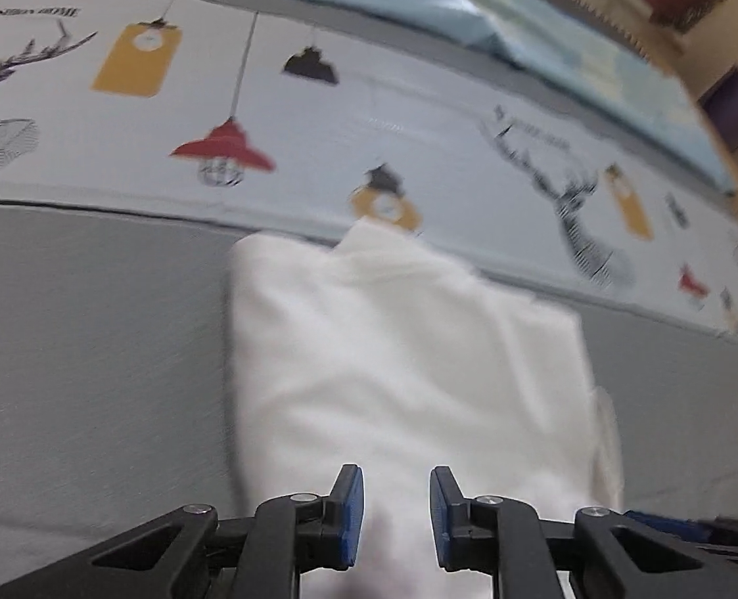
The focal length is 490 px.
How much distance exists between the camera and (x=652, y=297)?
0.521 metres

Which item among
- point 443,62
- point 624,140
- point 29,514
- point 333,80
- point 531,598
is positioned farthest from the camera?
point 624,140

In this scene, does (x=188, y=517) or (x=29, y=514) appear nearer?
(x=188, y=517)

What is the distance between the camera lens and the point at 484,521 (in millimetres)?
97

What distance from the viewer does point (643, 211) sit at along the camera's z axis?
2.049 feet

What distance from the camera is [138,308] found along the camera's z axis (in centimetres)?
27.3

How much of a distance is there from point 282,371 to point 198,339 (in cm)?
6.3

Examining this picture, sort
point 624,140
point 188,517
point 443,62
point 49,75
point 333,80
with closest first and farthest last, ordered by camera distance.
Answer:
point 188,517 < point 49,75 < point 333,80 < point 443,62 < point 624,140

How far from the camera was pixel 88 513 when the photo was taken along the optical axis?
205 mm

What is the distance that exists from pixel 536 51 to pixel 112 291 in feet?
2.430

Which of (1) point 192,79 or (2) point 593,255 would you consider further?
(2) point 593,255

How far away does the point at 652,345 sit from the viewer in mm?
473

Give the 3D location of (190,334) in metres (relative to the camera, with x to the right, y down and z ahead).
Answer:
(-0.107, 0.019, 0.278)

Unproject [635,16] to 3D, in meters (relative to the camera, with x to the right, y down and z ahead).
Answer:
(0.808, -0.937, 1.188)

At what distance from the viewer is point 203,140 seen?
0.358 metres

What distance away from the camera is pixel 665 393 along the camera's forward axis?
0.445m

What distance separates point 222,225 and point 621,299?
0.413 m

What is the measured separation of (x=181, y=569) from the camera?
0.220 feet

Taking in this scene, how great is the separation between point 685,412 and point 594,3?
132.3cm

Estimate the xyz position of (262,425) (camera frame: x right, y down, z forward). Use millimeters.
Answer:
(-55, 63, 238)

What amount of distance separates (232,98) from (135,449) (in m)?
0.304

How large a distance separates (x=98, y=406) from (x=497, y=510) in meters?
0.227

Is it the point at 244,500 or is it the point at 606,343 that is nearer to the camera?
the point at 244,500
